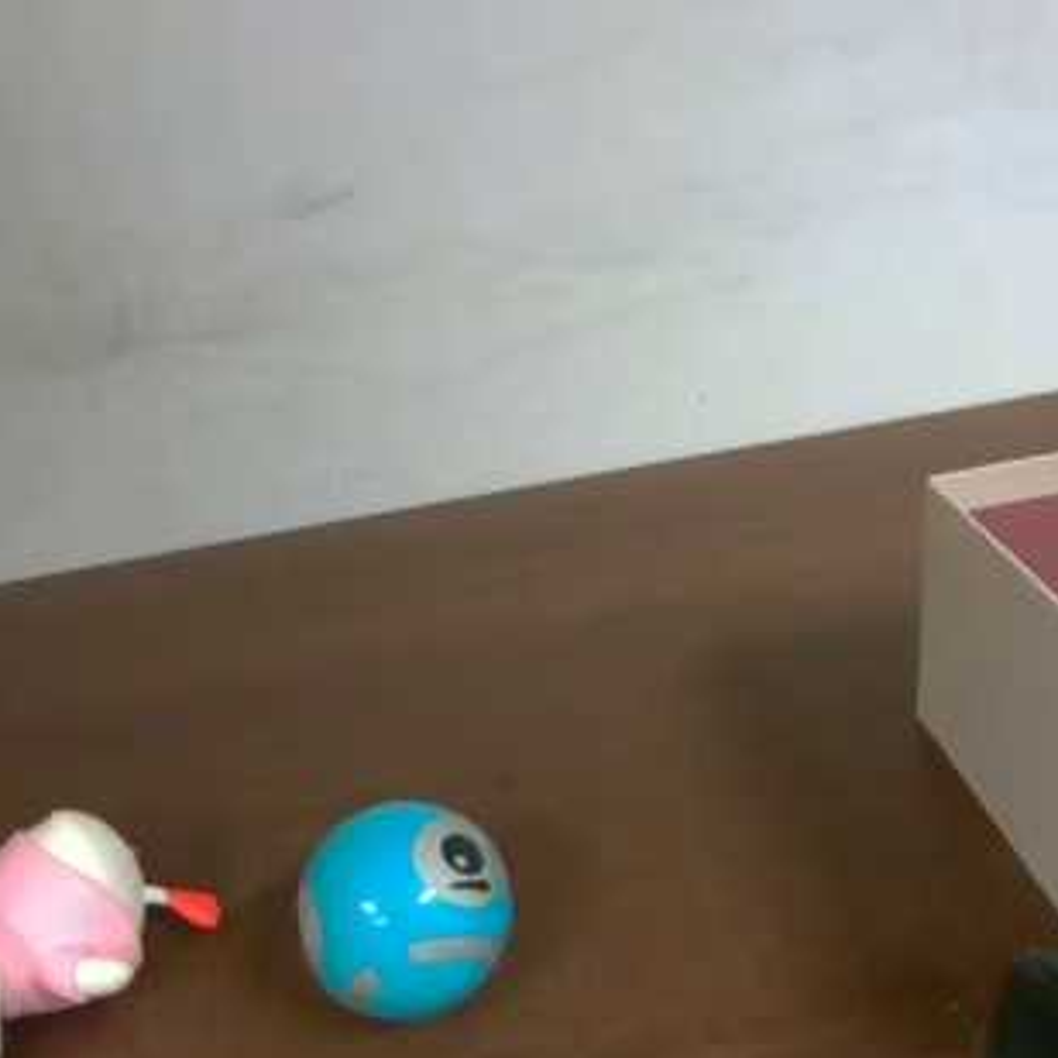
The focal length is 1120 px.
Operator: From the camera's view, would pushing the blue ball on its right side make it slide toward the pink toy?
[A] no
[B] yes
Robot: B
Operator: If tape were laid horizontally from the left edge of the picture, which would it reach using less tape, the pink toy or the blue ball?
[A] the blue ball
[B] the pink toy
Robot: B
